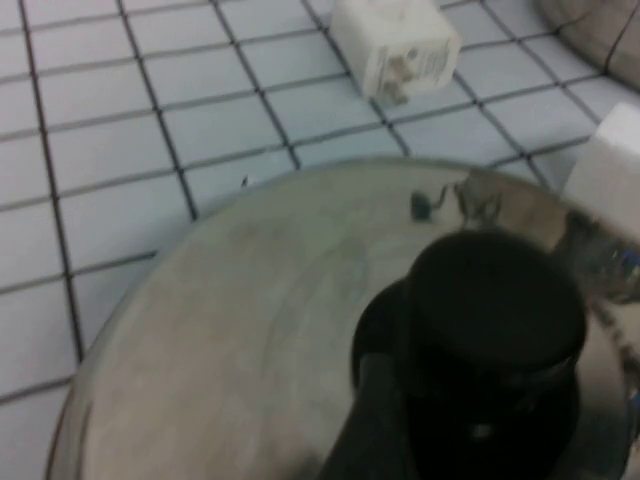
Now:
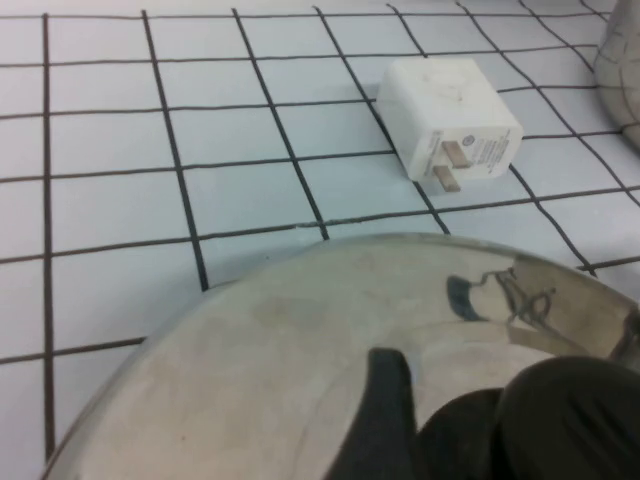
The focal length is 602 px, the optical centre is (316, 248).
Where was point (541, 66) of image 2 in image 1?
out of view
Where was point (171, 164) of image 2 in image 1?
[149, 106]
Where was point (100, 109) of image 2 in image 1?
[80, 65]
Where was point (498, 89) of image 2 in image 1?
[442, 5]
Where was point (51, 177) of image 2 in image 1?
[47, 132]
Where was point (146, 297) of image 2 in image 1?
[145, 221]
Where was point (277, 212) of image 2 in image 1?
[249, 139]
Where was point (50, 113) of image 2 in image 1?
[37, 74]
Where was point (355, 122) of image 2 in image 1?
[312, 50]
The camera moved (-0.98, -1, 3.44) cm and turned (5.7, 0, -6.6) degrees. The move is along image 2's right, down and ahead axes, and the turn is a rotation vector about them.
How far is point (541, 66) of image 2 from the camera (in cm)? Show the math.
Match in image 1: out of view, so can't triangulate
Estimated depth ≈ 33.2 cm
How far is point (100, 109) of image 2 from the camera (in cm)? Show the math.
Match in image 1: (80, 65)
Lens distortion: small
Without the rotation = (80, 65) rotated by (-5.7, 0, 6.6) degrees = (105, 104)
Parallax in x = 105 - 100 = 5 px, too small to triangulate
Estimated depth ≈ 24.9 cm
